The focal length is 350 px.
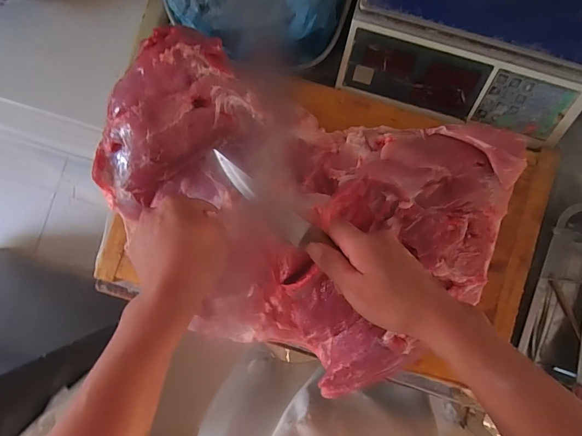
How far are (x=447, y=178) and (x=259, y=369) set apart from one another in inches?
23.97

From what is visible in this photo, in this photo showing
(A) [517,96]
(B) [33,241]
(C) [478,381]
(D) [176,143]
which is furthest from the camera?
(B) [33,241]

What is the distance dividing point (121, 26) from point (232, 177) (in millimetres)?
479

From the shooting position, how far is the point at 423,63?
464 mm

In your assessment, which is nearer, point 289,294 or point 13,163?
point 289,294

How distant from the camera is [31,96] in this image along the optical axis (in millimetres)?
648

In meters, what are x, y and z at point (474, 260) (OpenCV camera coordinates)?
(0.236, 0.054, 0.435)

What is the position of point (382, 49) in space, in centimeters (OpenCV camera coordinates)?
(12.5, -22.8, 46.6)

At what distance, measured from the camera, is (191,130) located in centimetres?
40.5

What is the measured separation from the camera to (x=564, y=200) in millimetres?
494

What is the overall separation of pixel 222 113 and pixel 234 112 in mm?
14

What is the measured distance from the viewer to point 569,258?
1.652ft

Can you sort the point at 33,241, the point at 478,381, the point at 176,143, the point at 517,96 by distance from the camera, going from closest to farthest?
the point at 478,381 < the point at 176,143 < the point at 517,96 < the point at 33,241

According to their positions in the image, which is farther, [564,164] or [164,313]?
[564,164]

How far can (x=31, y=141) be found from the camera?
147.4cm

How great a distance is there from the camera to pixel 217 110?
39.9 cm

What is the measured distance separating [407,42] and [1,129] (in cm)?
159.8

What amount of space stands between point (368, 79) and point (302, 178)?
19.6cm

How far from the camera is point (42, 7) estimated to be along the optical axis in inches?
22.94

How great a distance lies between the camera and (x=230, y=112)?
40.4 cm

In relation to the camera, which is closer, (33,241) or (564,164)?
(564,164)

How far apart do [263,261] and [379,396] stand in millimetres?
352

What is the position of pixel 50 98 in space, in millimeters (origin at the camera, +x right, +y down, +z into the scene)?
(-429, -215, 658)
